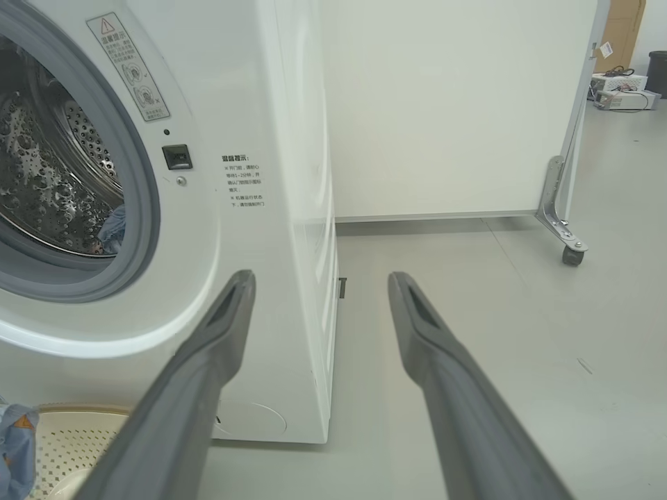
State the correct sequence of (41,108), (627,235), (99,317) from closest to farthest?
(99,317) < (41,108) < (627,235)

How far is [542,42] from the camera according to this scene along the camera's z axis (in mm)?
793

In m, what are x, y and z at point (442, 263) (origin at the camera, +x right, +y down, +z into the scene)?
(0.287, 0.037, 0.945)

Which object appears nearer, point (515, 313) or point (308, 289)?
point (308, 289)

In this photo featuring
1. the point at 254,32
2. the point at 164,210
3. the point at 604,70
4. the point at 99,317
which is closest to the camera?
the point at 254,32

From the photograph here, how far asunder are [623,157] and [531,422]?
146.7 centimetres

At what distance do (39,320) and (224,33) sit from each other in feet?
1.446

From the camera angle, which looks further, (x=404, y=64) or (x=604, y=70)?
(x=604, y=70)

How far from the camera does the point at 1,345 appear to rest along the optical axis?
415 mm

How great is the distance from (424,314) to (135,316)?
0.411 metres

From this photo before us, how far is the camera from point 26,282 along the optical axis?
1.254 feet

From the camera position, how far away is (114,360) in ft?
1.373

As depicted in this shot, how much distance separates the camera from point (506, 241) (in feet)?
3.333

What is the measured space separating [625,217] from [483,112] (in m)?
0.623

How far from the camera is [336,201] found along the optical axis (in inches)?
38.00

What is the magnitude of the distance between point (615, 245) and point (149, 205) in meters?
1.153

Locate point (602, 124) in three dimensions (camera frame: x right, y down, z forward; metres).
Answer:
(1.452, -0.682, 1.920)

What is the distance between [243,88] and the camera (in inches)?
9.61

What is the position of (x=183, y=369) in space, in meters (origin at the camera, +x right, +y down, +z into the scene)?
(-0.034, 0.027, 0.074)

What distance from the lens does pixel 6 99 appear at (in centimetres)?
50.6

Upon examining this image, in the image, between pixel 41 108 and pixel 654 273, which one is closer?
pixel 41 108

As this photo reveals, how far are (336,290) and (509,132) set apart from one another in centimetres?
60.1

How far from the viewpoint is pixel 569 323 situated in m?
0.747
